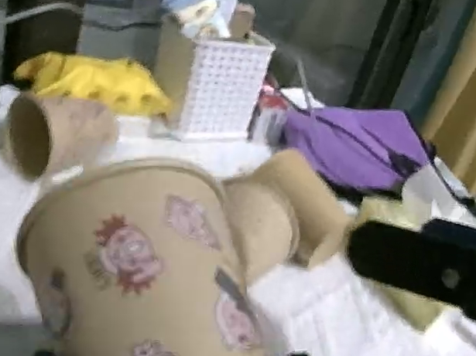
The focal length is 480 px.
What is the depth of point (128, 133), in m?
0.472
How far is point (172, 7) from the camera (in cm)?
44.4
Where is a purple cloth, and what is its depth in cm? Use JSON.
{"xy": [357, 137], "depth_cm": 52.6}
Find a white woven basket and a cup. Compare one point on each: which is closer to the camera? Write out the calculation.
White woven basket: at (218, 86), depth ≈ 46.7 cm
Cup: at (147, 333), depth ≈ 10.5 cm
Depths: 10.5 < 46.7
Answer: cup
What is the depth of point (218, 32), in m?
0.452
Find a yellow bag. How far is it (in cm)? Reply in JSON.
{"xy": [93, 83], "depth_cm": 42.4}
